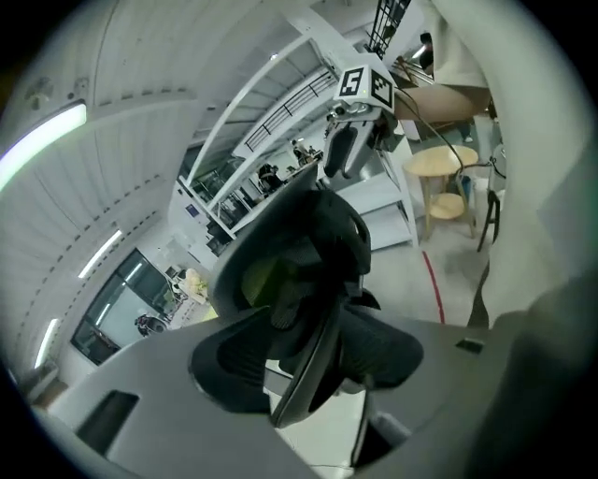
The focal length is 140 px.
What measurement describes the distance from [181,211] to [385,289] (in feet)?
18.515

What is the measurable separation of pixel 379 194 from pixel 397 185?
165mm

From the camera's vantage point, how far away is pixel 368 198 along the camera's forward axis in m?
1.133

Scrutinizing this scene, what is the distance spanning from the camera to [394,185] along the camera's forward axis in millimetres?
1039

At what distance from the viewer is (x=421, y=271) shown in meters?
0.976

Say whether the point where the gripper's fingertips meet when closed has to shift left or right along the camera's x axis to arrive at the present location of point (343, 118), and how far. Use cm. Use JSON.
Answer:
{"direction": "right", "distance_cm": 7.2}

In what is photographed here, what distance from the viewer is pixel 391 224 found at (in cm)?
135.3

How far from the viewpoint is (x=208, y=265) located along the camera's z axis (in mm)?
3849

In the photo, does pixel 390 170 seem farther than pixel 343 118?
Yes

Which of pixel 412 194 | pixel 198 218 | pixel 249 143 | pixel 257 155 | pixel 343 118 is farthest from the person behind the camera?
pixel 249 143

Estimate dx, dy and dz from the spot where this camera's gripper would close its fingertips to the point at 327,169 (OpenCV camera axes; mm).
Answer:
(43, -189, 150)

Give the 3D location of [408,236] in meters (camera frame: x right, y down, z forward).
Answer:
(0.994, -0.022, 1.125)

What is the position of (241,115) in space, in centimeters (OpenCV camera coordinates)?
(-55.3, -113.6, 99.8)

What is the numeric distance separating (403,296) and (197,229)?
5.345 metres

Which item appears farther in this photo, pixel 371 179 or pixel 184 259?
pixel 184 259

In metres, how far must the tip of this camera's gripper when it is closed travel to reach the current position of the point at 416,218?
1.862

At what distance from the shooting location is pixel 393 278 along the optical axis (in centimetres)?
110.6

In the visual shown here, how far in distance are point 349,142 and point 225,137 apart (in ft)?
5.092

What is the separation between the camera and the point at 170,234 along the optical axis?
3364mm

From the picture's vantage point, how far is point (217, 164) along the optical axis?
167.0 centimetres

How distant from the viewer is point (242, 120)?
1.095 metres

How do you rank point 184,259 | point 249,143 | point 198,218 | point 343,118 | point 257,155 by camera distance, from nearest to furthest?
point 343,118
point 257,155
point 184,259
point 198,218
point 249,143

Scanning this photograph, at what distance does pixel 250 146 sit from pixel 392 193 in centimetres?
819.3

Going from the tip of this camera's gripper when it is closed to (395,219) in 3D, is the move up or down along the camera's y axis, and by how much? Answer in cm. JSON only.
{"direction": "up", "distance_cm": 26.2}

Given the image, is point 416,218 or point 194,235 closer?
point 416,218

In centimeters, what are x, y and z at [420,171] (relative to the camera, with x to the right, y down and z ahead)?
(85.2, -48.2, 78.2)

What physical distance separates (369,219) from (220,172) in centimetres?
184.3
